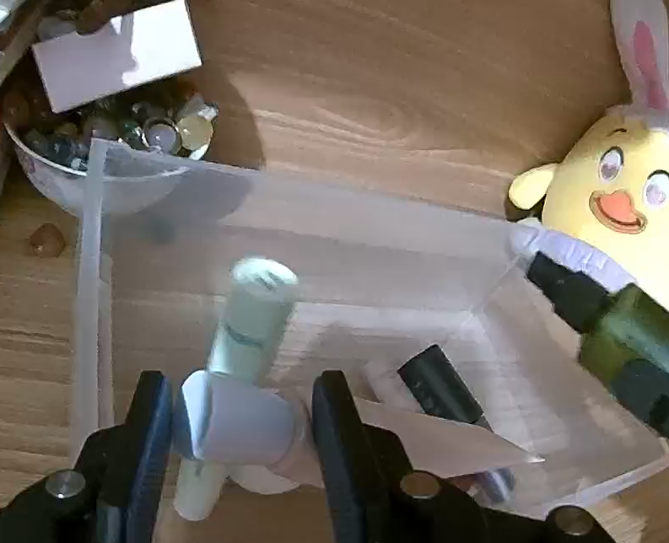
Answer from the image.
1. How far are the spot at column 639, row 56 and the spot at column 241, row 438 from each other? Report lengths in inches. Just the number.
16.0
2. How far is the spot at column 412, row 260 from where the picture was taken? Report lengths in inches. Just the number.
11.2
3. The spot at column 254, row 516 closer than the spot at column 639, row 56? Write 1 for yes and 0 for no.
1
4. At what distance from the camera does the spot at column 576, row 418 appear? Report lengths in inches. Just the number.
10.3
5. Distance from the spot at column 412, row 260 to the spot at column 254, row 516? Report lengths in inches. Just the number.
6.3
